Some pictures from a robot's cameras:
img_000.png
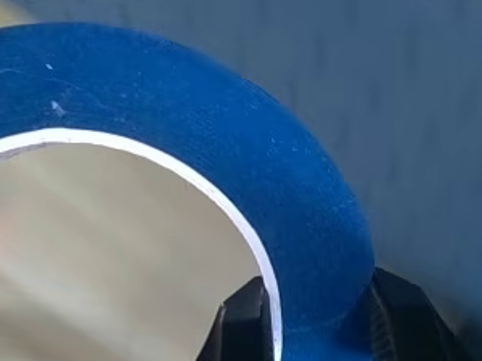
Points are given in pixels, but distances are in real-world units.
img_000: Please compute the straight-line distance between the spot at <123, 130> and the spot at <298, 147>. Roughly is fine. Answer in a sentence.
I'd say 3cm.
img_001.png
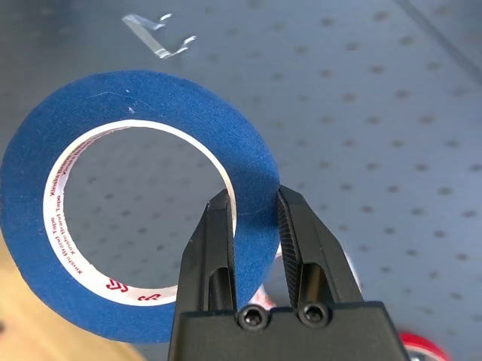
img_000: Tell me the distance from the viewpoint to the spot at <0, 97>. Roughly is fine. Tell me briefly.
Estimated at 12cm.
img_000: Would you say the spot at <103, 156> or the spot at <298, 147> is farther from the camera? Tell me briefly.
The spot at <103, 156>, I'd say.
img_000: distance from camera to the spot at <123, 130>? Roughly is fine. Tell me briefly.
12cm from the camera.
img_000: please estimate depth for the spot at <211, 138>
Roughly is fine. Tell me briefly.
Depth: 12cm.
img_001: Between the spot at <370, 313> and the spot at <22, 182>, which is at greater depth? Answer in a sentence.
The spot at <22, 182> lies farther out.
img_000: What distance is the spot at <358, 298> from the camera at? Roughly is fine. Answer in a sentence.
It's 13cm away.
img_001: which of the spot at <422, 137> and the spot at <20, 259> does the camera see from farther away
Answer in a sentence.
The farther one is the spot at <422, 137>.
